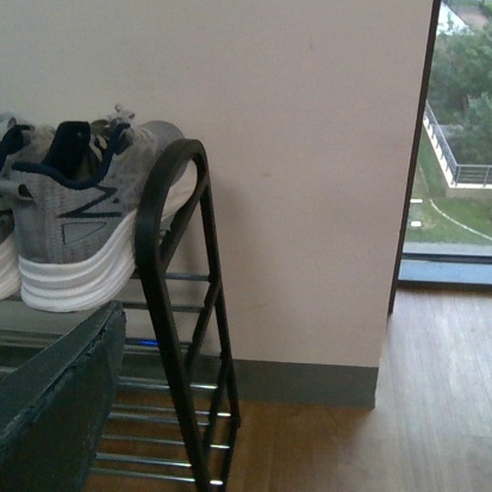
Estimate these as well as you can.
**Question:** How much do the fingers need to go left or right to get in line with the shoes at (69, 224) (m)?
**Answer:** left by 0.166

**Question:** How far does the hand have to reach forward to get level with the shoes at (69, 224) (m)? Leave out the unit.
**Answer:** 0.220

